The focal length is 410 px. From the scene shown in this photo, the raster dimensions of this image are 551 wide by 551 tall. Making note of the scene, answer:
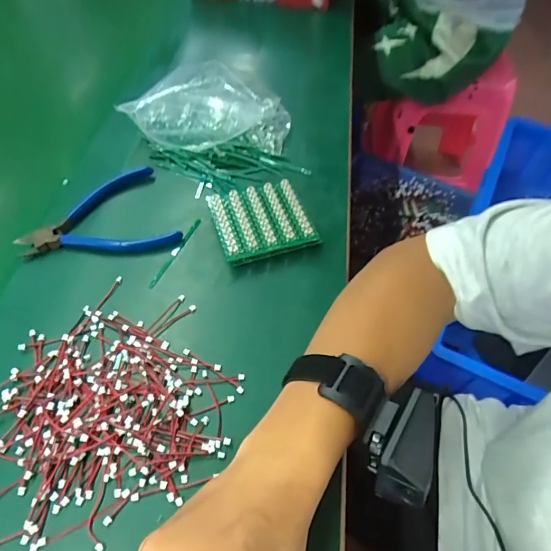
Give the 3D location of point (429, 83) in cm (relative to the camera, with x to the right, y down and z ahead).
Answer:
(43.1, -53.5, 113.6)

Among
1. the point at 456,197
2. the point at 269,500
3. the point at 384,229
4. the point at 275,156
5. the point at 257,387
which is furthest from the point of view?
the point at 456,197

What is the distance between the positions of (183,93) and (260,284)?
27.5cm

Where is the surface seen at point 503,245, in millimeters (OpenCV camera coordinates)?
(162, -21, 289)

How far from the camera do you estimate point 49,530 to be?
0.836 ft

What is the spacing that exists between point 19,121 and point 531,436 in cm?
128.6

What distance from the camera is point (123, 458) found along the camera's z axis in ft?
0.905

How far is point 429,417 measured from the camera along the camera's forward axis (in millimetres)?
265

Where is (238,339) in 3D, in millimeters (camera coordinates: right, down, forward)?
(-30, 52, 329)

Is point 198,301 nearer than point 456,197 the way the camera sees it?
Yes

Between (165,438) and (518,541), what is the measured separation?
0.284 meters

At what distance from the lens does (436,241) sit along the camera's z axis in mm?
319

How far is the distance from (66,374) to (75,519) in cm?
9.8

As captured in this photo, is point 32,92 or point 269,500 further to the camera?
point 32,92

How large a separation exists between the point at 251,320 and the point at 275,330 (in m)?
0.022

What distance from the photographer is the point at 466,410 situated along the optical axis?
471mm

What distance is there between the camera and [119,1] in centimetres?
81.7

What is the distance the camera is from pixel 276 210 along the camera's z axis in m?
0.394

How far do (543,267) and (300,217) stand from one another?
0.202 meters

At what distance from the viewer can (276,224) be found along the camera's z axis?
1.267ft

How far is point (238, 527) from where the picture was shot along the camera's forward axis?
0.187m

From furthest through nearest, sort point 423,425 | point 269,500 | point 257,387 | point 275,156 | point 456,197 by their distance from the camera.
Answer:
point 456,197
point 275,156
point 257,387
point 423,425
point 269,500

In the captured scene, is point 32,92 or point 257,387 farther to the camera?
point 32,92
